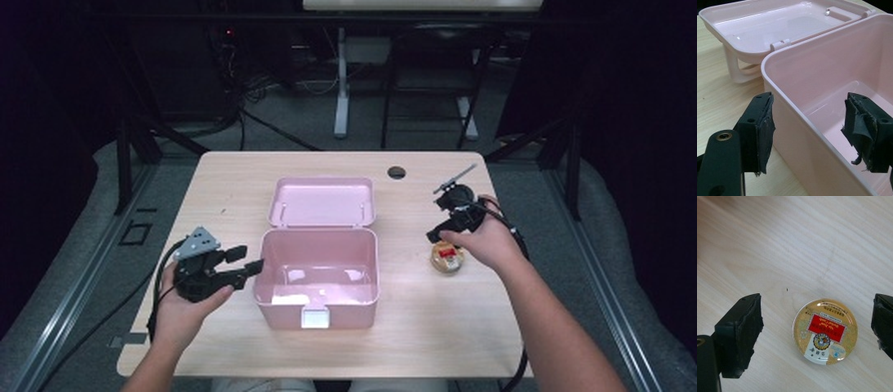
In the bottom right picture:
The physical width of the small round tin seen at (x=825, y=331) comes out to 0.068 metres.
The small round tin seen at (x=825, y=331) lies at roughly 0.189 metres from the camera.
